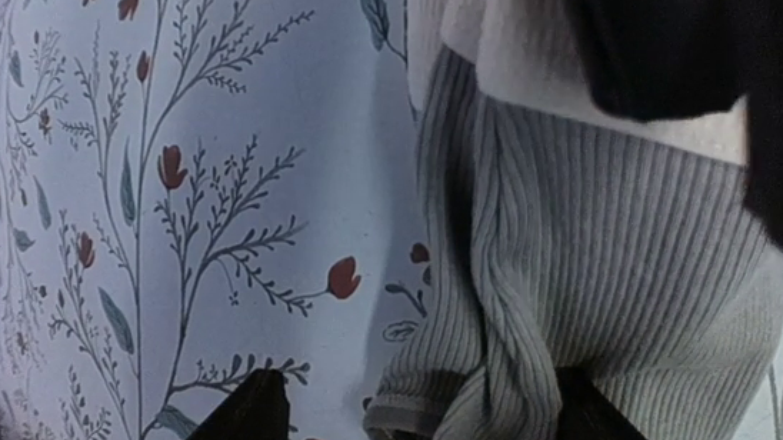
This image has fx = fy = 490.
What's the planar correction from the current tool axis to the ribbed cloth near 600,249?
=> 30 mm right, 41 mm up
